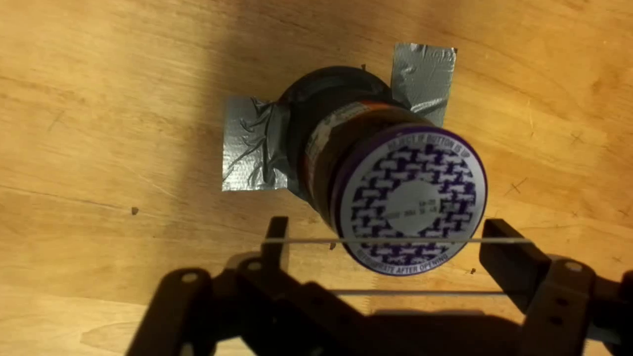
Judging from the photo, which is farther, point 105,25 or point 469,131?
point 469,131

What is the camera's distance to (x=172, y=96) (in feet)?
0.783

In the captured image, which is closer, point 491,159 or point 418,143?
point 418,143

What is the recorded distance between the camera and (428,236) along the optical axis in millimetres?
147

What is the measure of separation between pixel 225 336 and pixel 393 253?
7.1cm

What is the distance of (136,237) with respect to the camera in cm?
26.3

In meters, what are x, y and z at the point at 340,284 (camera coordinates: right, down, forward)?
(0.019, 0.089, 0.308)

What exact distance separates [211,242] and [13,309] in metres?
0.150

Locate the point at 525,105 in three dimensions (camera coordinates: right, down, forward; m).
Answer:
(0.164, -0.059, 0.288)

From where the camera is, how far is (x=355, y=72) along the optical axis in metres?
0.252

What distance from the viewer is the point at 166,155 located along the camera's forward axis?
0.249 meters

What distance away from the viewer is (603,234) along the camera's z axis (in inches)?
13.46

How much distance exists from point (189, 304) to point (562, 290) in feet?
0.323

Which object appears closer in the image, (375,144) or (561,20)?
(375,144)

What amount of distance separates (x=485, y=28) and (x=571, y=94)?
3.78 inches

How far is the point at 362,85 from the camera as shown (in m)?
0.248

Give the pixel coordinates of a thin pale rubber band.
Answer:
(306, 241)

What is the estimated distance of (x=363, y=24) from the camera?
24.7 cm
